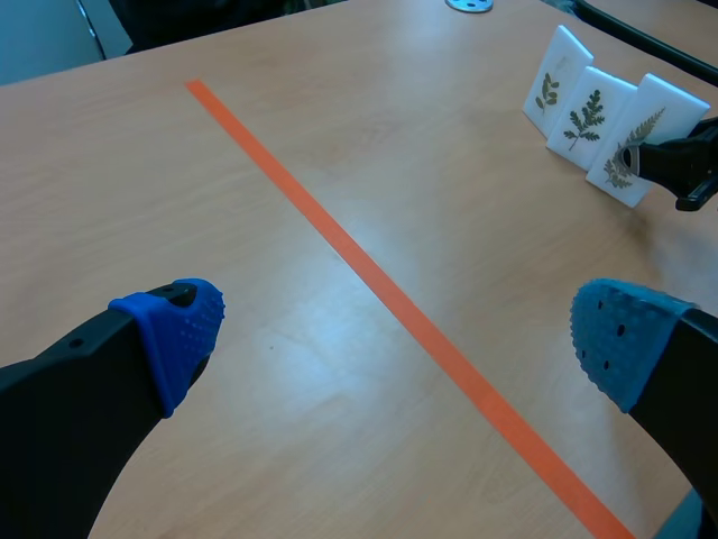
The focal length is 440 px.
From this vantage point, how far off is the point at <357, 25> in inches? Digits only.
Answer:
23.4
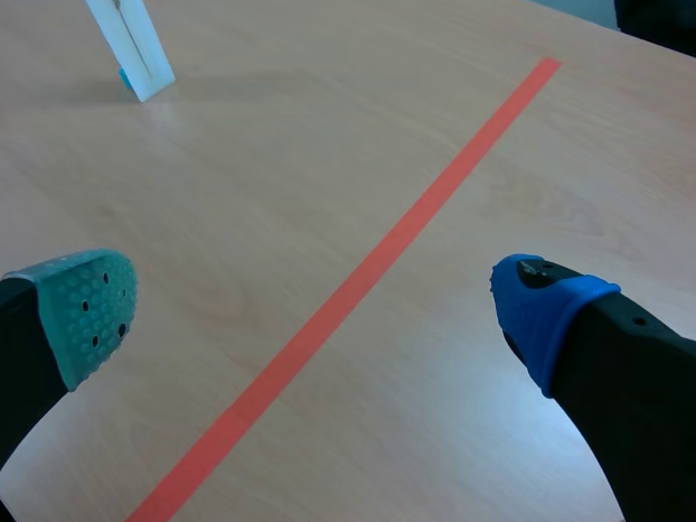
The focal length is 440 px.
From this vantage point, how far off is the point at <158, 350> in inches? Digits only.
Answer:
12.5
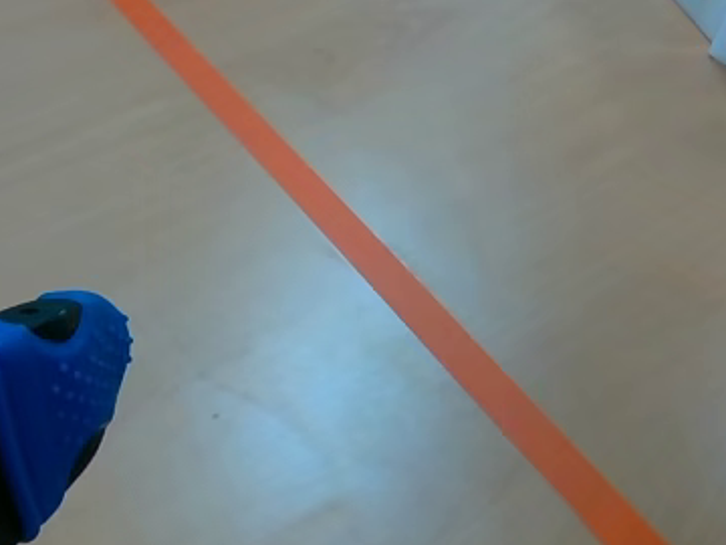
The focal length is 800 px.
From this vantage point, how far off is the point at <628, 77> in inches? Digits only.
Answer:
17.7
